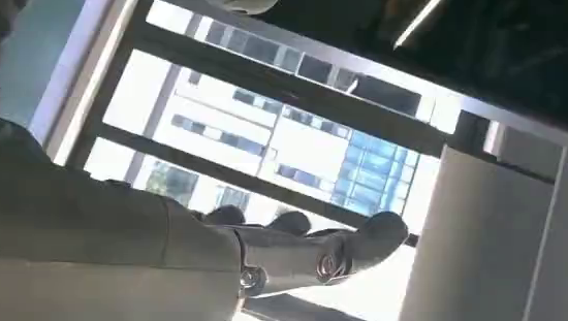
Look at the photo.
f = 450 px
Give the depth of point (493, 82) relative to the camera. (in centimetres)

Close to 37.9 centimetres.

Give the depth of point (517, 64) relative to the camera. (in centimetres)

Close to 38.0 centimetres.

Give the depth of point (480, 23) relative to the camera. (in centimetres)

Close to 38.0 centimetres.

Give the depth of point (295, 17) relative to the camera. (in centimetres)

Close to 37.4 centimetres.

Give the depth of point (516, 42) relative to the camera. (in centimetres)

Close to 38.1 centimetres.

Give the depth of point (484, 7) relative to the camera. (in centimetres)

Close to 38.1 centimetres.

